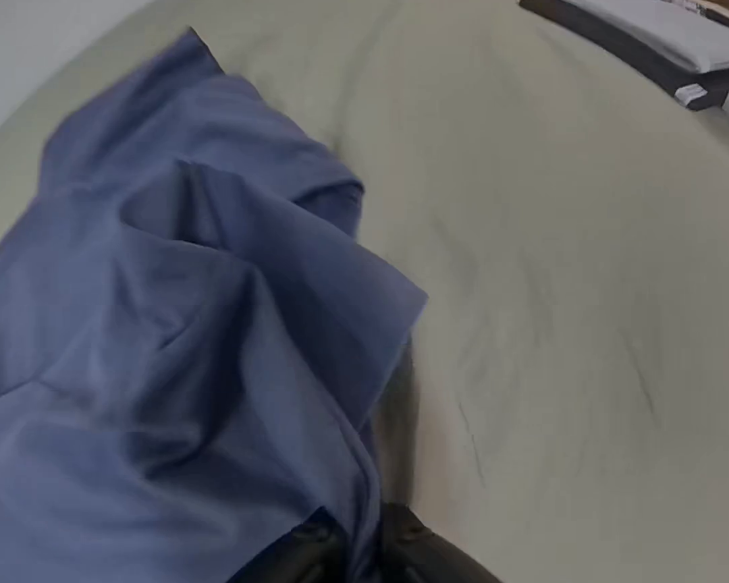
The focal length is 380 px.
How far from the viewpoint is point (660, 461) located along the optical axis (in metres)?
0.100

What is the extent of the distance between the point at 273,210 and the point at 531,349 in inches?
4.68

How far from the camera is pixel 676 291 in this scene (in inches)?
4.85

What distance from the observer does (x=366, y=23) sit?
253 millimetres

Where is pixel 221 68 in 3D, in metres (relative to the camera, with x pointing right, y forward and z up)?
(-0.115, 0.271, 0.187)

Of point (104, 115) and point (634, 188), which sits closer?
point (634, 188)

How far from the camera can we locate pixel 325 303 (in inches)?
5.88

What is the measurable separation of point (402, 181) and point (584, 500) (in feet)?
0.485

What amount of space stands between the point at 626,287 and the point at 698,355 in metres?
0.041

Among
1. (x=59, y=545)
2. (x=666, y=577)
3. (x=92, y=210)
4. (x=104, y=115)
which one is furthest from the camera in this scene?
(x=104, y=115)

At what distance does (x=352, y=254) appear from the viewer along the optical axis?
150 mm

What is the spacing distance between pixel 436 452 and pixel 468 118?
159 mm

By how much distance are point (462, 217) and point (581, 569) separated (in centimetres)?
14.1

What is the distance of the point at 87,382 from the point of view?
154mm

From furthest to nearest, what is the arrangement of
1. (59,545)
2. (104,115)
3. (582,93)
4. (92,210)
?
(104,115) → (92,210) → (582,93) → (59,545)

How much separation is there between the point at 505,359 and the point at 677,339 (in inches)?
2.85

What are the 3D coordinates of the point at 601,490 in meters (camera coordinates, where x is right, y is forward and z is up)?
(0.081, 0.101, -0.064)

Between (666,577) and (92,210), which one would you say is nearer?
(666,577)

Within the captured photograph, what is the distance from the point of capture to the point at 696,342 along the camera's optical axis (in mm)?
113

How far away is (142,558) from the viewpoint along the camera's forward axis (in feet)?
0.397

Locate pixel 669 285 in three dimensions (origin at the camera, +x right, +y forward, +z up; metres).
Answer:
(0.124, 0.125, 0.007)

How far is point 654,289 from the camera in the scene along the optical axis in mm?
126

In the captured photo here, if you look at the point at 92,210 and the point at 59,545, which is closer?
the point at 59,545
